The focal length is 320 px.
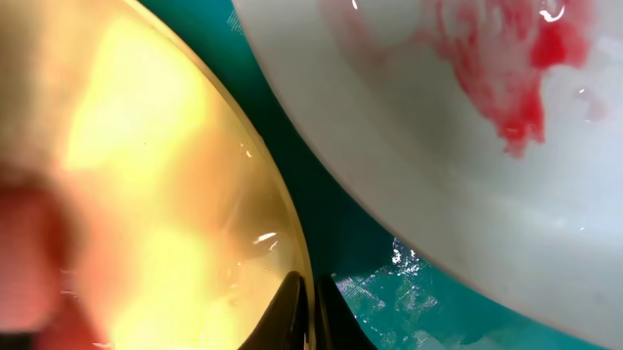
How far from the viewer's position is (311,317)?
88 millimetres

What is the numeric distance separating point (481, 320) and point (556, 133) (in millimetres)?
59

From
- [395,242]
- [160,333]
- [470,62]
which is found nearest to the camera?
[470,62]

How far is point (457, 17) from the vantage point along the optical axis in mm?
71

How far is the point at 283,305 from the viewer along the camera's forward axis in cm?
7.1

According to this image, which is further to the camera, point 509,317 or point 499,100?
point 509,317

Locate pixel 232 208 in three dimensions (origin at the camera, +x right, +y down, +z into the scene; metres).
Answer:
(-0.023, 0.010, 0.093)

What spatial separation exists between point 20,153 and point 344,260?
0.112 meters

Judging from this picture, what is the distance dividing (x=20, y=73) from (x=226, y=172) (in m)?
0.071

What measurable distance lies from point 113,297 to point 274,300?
0.253 ft

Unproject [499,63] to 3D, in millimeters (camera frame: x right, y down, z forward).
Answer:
(42, -25, 71)

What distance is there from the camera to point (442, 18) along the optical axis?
0.071 meters

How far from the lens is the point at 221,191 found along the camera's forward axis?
9.3cm

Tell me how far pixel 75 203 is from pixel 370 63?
0.105m

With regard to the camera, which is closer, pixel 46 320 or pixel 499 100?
pixel 499 100

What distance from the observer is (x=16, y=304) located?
118 mm

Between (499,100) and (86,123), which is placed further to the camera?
(86,123)

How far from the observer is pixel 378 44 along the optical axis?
0.074m

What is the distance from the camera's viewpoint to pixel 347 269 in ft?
0.319

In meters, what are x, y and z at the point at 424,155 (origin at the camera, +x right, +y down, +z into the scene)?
(0.029, -0.005, 0.080)

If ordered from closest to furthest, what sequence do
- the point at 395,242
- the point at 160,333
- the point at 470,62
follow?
the point at 470,62 < the point at 395,242 < the point at 160,333

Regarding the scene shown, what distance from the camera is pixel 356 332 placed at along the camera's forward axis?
6.0 cm
